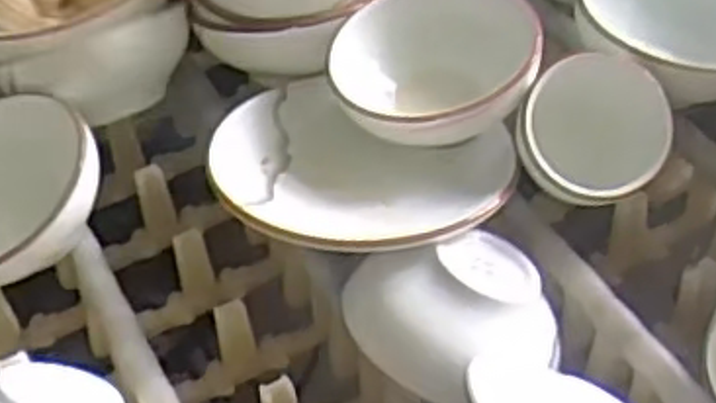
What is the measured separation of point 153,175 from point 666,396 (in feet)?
0.976

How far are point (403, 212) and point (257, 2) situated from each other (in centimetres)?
14.3

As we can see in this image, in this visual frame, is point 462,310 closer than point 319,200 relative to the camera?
Yes

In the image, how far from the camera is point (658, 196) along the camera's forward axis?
60.3 centimetres

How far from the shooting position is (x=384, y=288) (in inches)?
19.65

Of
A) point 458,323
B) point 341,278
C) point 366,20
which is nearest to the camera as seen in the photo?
point 458,323

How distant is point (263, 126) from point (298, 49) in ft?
0.146

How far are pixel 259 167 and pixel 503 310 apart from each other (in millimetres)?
149

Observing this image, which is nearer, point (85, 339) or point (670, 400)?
point (670, 400)

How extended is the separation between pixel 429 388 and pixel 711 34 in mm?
254

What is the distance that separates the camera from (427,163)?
0.564 m

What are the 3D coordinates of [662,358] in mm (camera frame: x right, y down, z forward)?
(137, 71, 486)

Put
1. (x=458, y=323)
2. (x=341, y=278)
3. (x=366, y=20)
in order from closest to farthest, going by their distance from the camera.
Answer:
(x=458, y=323) → (x=341, y=278) → (x=366, y=20)

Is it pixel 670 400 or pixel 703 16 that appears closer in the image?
pixel 670 400

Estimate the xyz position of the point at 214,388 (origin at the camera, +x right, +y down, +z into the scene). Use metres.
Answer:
(-0.073, 0.095, 0.555)

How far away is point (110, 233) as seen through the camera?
660mm

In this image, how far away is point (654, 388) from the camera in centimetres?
48.9

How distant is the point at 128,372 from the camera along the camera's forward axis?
0.517 m

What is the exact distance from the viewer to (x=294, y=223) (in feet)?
1.713

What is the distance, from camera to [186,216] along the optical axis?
0.648 meters

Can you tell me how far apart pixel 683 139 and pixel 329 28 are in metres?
0.196

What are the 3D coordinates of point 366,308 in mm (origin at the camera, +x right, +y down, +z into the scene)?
(4, 49, 501)

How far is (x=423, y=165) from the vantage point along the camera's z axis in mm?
562
